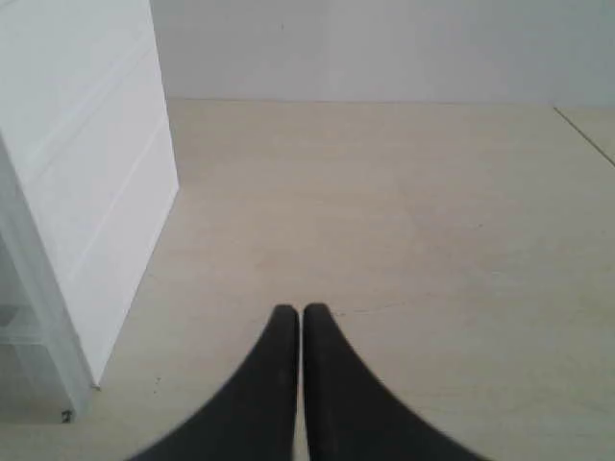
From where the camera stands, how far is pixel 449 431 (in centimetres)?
27.1

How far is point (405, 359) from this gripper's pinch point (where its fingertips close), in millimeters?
212

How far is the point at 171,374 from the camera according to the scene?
11.64 inches

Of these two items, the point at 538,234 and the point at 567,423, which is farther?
the point at 538,234

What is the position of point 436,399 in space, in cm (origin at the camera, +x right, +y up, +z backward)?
(7.9, -11.3, -28.8)

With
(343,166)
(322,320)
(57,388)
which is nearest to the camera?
(322,320)

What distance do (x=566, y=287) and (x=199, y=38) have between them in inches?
19.81

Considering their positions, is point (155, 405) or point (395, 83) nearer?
point (155, 405)

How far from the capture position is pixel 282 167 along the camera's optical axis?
1.684 ft

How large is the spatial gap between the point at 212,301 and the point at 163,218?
108mm

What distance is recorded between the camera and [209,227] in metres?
0.422

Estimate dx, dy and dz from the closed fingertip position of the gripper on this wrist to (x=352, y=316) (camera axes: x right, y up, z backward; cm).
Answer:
(3.4, -4.4, -22.0)

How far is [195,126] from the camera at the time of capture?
23.19 inches

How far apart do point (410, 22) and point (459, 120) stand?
14.1 cm

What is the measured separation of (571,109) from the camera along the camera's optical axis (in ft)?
2.218

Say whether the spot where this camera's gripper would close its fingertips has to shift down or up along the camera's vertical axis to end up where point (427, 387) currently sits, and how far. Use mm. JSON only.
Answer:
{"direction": "down", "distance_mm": 77}

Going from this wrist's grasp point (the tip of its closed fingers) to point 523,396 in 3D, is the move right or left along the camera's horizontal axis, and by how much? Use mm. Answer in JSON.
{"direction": "right", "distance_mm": 133}

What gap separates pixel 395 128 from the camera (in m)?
0.605

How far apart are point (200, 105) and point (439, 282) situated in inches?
16.41

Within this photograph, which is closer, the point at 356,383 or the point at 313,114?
the point at 356,383

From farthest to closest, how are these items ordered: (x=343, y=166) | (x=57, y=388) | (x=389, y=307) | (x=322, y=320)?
1. (x=343, y=166)
2. (x=389, y=307)
3. (x=57, y=388)
4. (x=322, y=320)

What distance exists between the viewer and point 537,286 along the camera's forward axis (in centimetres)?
37.4

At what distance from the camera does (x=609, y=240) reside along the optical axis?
1.402 ft

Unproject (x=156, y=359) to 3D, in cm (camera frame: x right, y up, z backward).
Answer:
(-9.6, -9.5, -30.4)

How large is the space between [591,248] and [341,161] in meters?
0.253

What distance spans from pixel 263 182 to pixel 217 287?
0.512 ft

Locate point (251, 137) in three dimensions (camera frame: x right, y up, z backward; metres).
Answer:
(-0.066, 0.088, -0.570)
